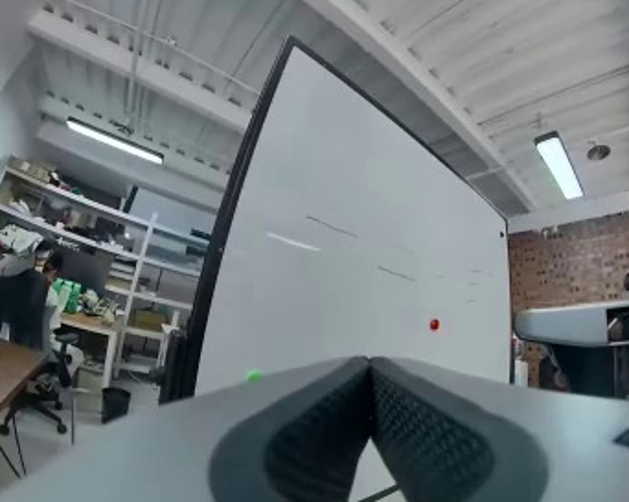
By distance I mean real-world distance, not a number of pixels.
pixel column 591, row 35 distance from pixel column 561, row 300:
310 cm.
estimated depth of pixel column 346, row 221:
58 cm.
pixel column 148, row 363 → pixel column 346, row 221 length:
436 cm.
